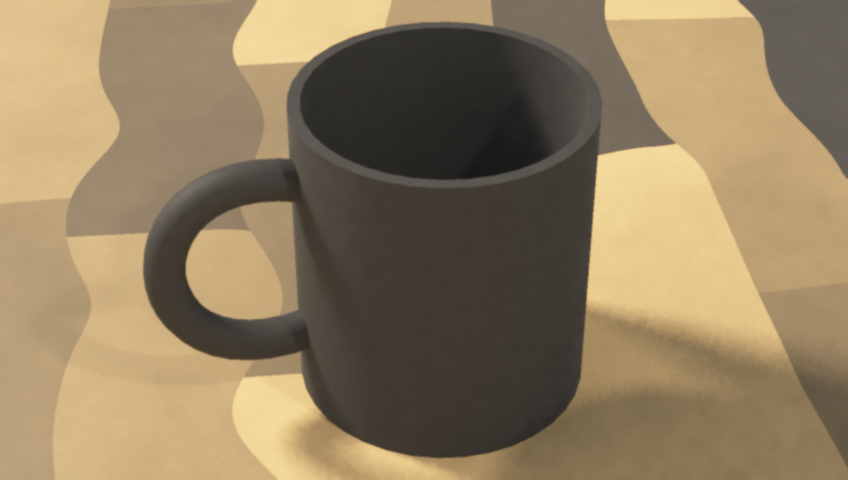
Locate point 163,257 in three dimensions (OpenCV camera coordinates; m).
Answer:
(-0.059, 0.004, 0.364)

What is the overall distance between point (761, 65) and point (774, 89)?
1.5cm

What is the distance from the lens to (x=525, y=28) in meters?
0.556

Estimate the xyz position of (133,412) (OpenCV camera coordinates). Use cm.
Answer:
(-7.2, 4.3, 40.0)

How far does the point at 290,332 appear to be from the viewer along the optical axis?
0.390m

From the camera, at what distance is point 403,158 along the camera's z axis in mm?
417

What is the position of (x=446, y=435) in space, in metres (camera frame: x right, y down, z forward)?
(0.005, 0.046, 0.383)

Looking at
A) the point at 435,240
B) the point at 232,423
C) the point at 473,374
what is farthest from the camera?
the point at 232,423

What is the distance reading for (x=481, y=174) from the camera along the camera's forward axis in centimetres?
41.9

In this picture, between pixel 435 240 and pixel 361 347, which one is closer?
pixel 435 240

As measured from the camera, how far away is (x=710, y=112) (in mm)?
512

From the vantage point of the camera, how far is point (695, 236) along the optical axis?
45.9 cm

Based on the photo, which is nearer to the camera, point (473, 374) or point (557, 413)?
point (473, 374)

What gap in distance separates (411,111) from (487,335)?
2.80 inches

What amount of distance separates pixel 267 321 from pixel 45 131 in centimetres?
14.8

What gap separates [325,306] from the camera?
0.376 meters

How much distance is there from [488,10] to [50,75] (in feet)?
0.498

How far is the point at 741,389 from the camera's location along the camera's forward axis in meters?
0.407

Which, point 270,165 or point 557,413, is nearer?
point 270,165

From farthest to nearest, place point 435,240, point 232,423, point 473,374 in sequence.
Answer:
point 232,423 → point 473,374 → point 435,240

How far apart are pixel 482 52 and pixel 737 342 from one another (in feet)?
0.335

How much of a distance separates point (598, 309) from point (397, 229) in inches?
3.99

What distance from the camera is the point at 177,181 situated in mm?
481
